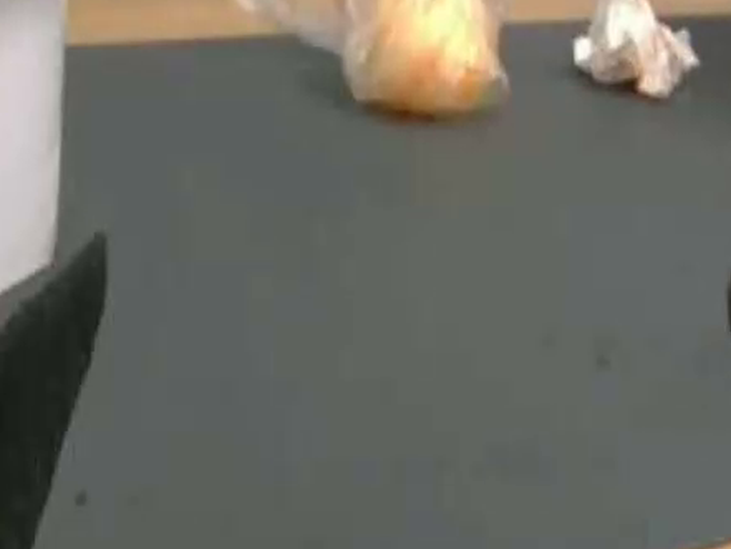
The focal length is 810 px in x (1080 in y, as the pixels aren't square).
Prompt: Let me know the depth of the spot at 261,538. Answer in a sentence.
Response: The camera is 20.3 cm from the spot at 261,538.

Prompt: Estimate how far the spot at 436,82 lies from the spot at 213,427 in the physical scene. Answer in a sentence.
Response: It's about 22.7 cm.

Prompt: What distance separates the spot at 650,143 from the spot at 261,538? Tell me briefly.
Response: Best guess: 29.6 cm.

